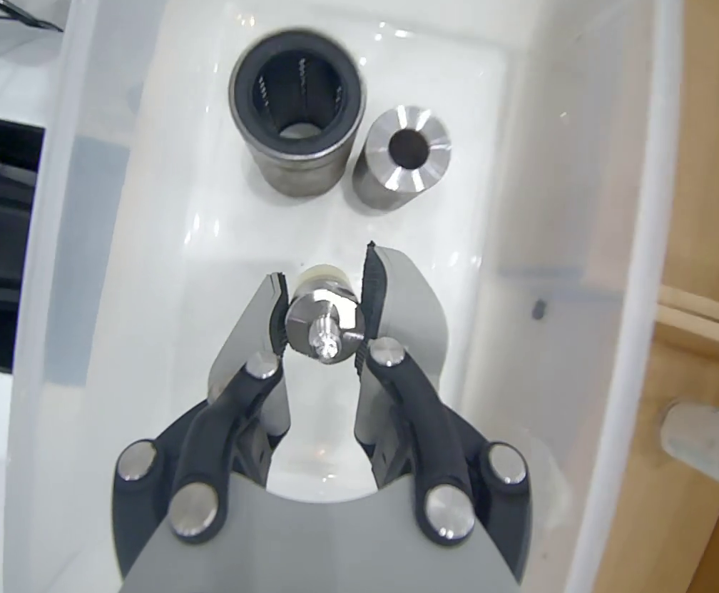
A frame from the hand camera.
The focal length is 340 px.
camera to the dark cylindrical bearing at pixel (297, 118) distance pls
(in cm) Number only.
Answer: 17.6
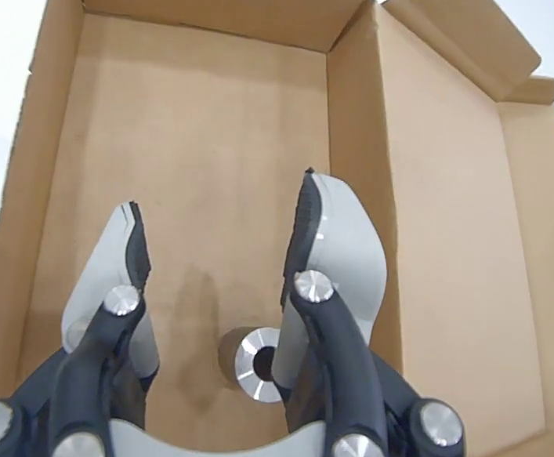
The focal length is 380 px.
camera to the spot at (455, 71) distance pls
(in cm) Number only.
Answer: 33.6
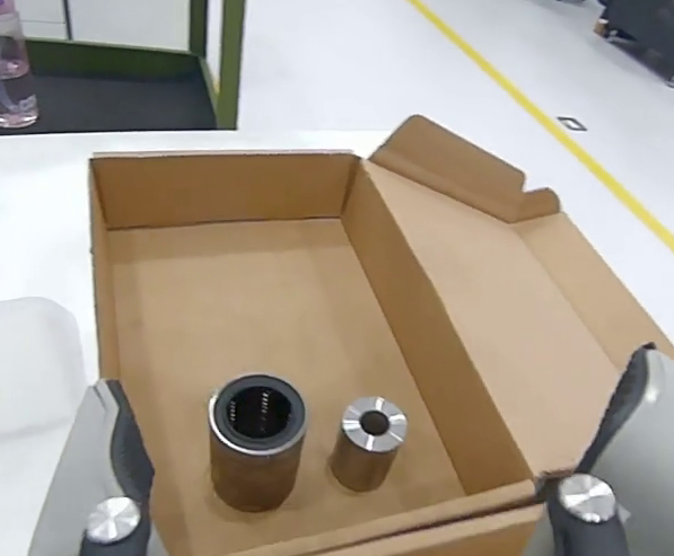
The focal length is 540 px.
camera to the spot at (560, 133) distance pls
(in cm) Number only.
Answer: 236.5
